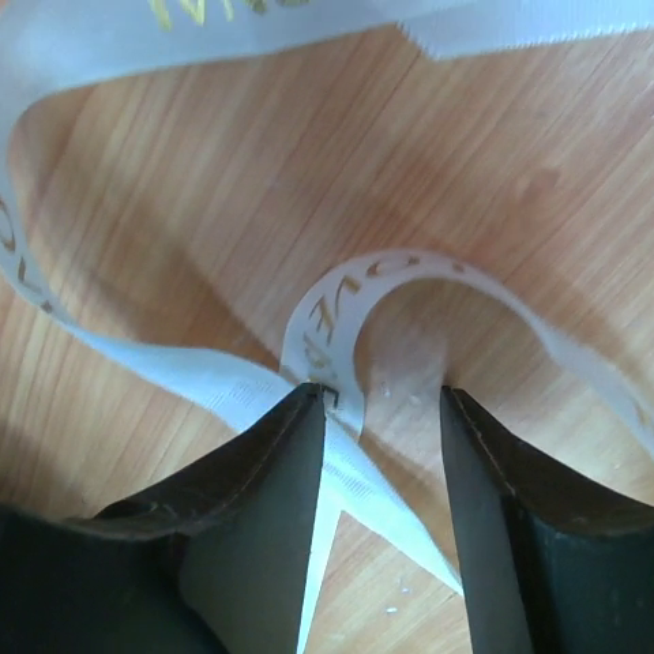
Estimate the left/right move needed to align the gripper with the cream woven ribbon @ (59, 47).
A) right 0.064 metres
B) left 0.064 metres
B)

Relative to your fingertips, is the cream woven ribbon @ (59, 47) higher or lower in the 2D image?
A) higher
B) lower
A)

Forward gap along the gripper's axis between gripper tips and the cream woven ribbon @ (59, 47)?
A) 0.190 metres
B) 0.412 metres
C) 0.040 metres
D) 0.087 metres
C)

